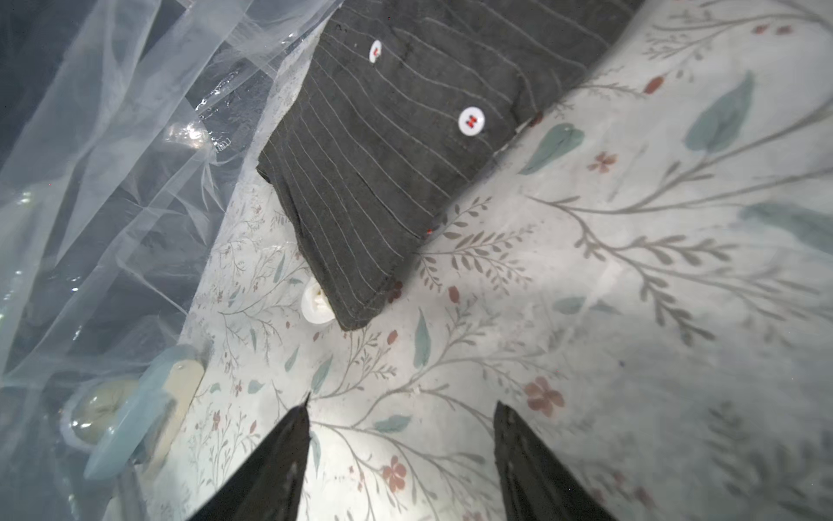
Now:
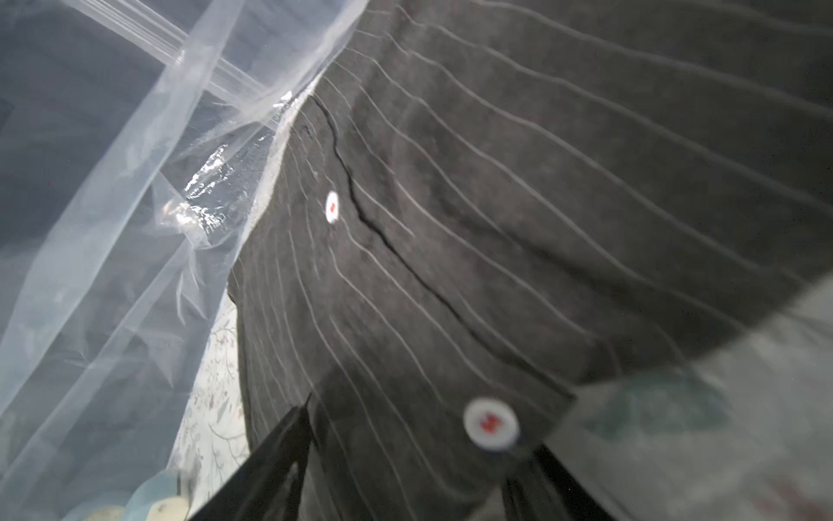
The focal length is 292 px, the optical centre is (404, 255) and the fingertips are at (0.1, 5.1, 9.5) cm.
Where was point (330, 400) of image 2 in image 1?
[376, 154]
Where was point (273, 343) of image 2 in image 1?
[324, 151]
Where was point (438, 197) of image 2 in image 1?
[449, 18]
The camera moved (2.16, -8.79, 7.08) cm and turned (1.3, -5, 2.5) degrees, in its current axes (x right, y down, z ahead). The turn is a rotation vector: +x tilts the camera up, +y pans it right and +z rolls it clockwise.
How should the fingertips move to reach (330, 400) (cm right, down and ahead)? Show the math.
In image 1: (376, 154)
Lens distortion: small, but non-square pixels can throw off triangulation
Depth by eye ≈ 10.4 cm
Right of the camera ≈ -2.6 cm
Down from the camera ≈ 4.8 cm
Offset = (right, down, depth) − fingertips = (-2.6, 4.8, 10.4) − (0.1, 5.1, 9.5) = (-2.7, -0.3, 0.9) cm
Between the fingers? maybe
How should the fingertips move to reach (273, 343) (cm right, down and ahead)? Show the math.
In image 1: (324, 151)
Lens distortion: small, but non-square pixels can throw off triangulation
Depth by eye ≈ 14.1 cm
Right of the camera ≈ -6.3 cm
Down from the camera ≈ 3.9 cm
Offset = (right, down, depth) − fingertips = (-6.3, 3.9, 14.1) − (0.1, 5.1, 9.5) = (-6.4, -1.2, 4.6) cm
Between the fingers? no
